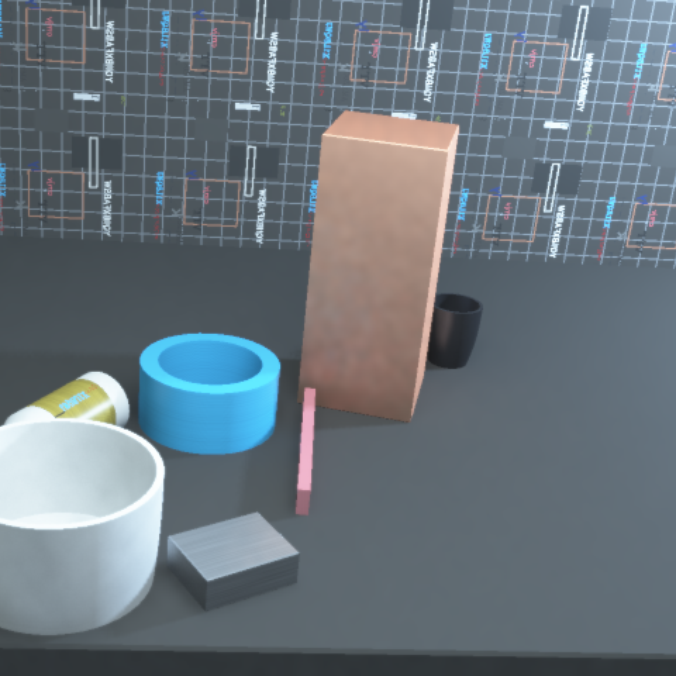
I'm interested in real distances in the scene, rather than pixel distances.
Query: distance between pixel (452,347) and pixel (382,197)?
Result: 194 mm.
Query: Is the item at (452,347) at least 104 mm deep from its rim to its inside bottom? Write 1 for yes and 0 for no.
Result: 0
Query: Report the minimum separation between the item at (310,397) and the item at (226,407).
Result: 20 mm.
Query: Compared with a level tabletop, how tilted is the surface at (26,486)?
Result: 87 degrees.
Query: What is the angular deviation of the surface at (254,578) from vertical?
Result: 0 degrees.
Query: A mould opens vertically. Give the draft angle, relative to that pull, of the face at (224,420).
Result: 0 degrees.
